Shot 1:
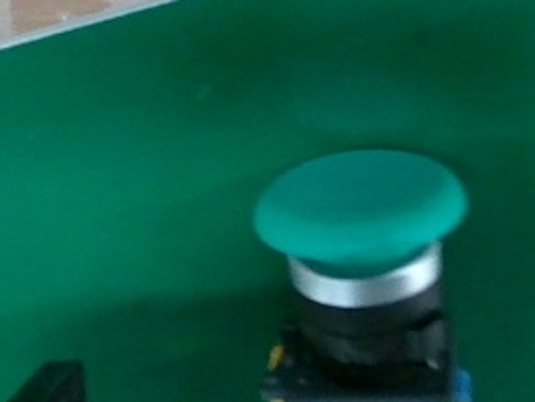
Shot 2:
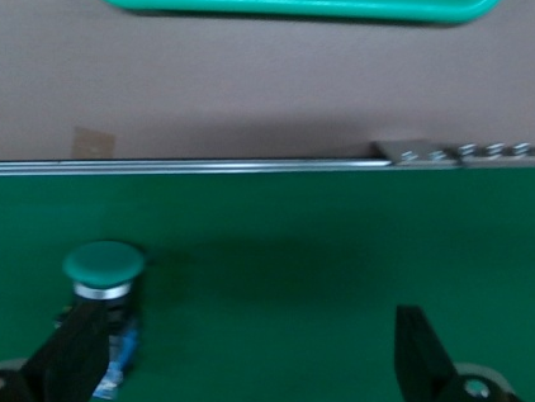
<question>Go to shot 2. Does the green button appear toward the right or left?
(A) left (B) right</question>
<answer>A</answer>
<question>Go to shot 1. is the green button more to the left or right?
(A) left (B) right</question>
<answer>B</answer>
